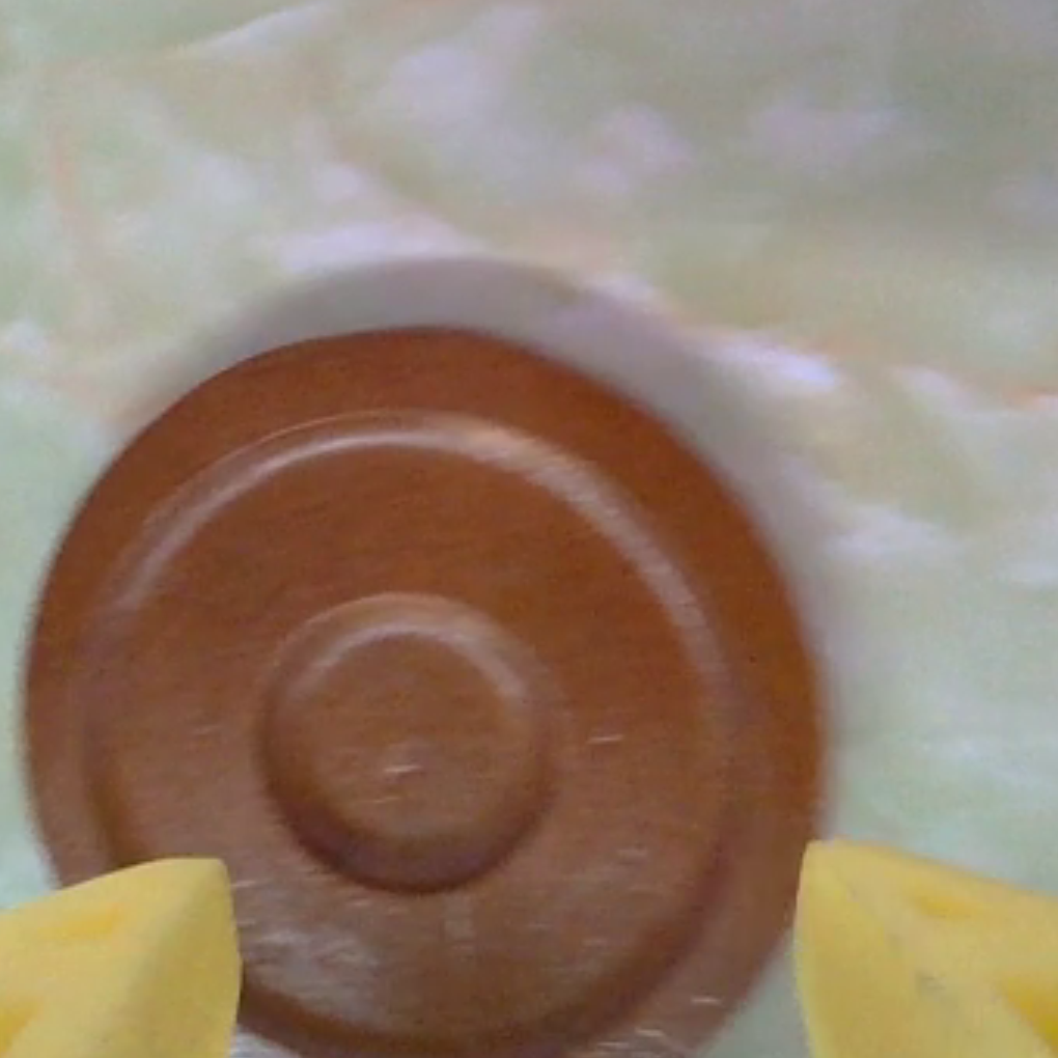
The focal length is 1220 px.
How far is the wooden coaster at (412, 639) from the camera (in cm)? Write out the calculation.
Physical span: about 10.8 cm
Opposite edges: (163, 418), (708, 1037)
Span in the image = sqrt((708 - 163)^2 + (1037 - 418)^2) = 825 px
Distance = focal length * physical span / span in the image = 1220 * 10.8 / 825 = 16.0 cm
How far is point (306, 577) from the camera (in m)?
0.161
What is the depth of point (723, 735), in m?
0.154
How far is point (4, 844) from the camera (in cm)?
18.1
